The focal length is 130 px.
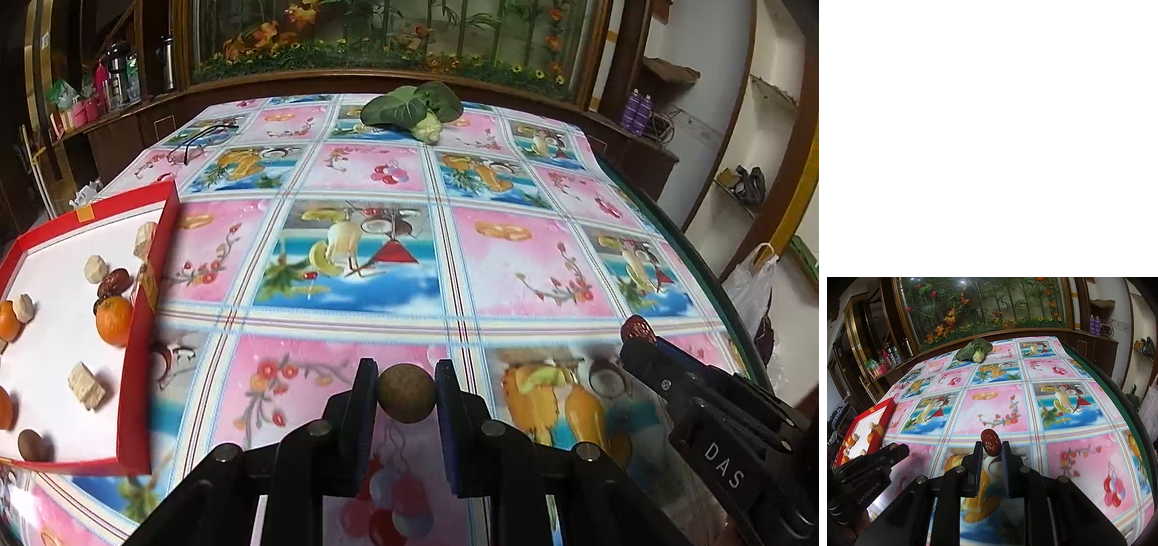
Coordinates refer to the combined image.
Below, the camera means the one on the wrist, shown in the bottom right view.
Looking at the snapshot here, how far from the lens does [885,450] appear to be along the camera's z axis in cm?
12.3

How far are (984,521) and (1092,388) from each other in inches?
12.02

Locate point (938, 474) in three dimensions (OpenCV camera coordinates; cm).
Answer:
(-7.2, 8.3, 15.0)

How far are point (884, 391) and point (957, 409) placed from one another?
7.211 feet

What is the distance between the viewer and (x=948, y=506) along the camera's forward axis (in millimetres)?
43

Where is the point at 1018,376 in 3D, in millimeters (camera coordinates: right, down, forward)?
(66, -88, 291)

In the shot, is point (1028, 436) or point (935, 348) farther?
point (935, 348)

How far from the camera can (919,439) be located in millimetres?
206

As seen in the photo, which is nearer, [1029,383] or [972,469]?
[972,469]

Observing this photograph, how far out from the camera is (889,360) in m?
1.264

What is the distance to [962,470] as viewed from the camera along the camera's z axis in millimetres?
70

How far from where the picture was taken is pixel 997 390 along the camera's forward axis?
0.865ft

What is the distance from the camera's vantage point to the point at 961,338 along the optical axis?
113.2 cm

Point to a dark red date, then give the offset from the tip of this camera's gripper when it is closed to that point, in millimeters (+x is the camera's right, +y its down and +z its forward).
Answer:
(990,445), offset (-1, -9, -21)

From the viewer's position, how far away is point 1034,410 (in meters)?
0.202

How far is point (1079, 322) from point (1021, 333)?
761 mm

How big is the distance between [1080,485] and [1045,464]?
0.053 meters

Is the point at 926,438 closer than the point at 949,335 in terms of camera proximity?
Yes
